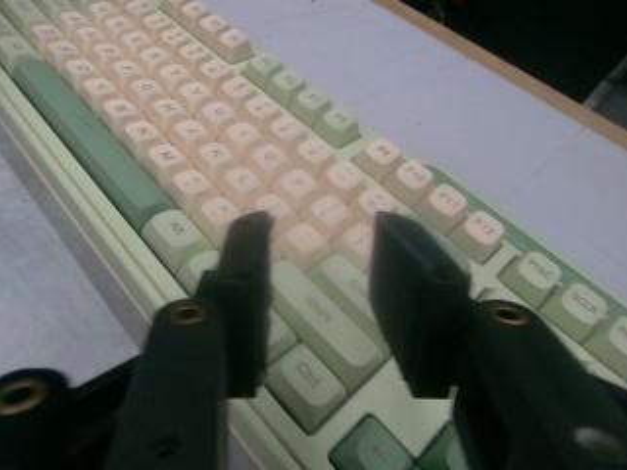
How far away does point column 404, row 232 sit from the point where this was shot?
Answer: Depth: 9.4 cm.
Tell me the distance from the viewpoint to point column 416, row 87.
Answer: I'd say 34.4 cm.
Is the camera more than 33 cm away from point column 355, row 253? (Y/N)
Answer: N
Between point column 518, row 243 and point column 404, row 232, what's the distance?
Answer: It's about 12.4 cm.
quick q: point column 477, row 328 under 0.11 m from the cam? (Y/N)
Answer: Y
